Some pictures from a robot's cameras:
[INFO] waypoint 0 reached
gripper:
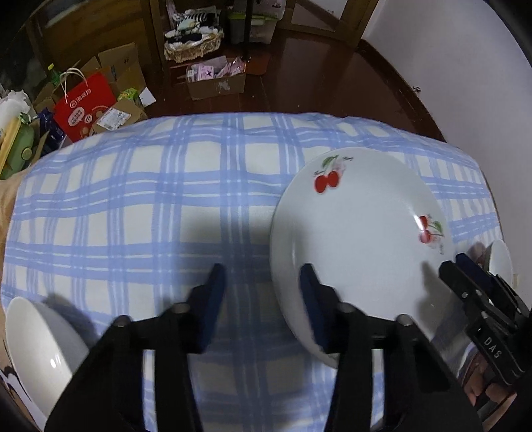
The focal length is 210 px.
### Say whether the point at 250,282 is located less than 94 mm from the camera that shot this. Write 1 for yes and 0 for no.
0

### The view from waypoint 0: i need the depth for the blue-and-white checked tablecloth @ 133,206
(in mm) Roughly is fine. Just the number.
133

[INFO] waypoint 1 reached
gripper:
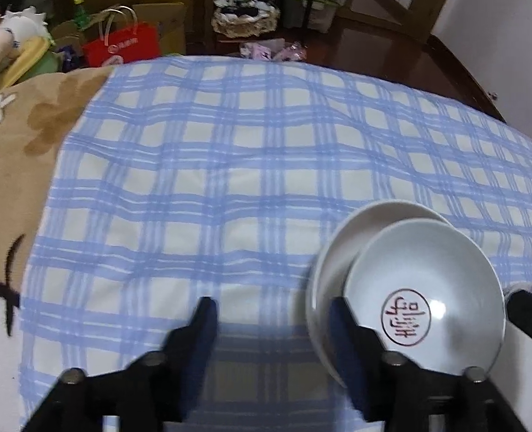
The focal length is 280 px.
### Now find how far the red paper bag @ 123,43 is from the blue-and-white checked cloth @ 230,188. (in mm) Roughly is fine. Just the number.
756

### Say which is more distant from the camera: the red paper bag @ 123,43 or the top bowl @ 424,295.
red paper bag

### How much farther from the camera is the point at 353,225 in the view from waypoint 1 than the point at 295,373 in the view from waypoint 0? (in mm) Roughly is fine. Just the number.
58

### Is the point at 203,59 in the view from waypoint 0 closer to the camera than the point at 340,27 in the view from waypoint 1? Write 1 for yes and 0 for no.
1

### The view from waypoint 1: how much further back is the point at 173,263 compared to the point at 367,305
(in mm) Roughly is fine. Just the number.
38

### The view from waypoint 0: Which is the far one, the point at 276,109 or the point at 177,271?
point at 276,109

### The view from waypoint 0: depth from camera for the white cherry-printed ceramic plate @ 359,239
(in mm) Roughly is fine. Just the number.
159

